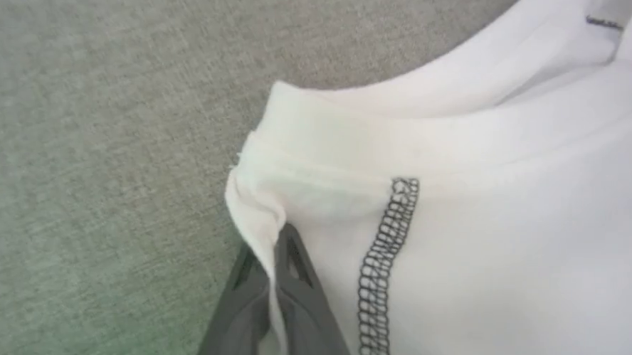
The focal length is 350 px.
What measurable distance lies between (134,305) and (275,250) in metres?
0.042

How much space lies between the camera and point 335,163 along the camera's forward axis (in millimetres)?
102

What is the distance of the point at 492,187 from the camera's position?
11.2cm

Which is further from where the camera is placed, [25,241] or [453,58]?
[453,58]

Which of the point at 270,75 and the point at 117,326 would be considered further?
the point at 270,75

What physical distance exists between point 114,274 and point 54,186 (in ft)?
0.098

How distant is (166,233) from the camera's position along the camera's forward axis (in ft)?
0.313

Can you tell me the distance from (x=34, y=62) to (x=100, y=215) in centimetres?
5.1

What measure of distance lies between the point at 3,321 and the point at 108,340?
27 mm

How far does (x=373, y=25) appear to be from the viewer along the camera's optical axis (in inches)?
4.99

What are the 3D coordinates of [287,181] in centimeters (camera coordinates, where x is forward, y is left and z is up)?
(9.6, 0.8, -0.1)

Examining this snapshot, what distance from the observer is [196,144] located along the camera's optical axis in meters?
0.102

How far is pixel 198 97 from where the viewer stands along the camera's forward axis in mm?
106

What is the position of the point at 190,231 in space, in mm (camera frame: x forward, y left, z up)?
(97, 36, -16)

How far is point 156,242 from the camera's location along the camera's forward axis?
0.309ft

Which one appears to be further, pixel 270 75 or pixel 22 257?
pixel 270 75

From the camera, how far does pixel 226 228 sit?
0.328ft

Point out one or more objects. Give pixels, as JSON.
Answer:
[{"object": "dark seam stitching", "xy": [381, 277]}]
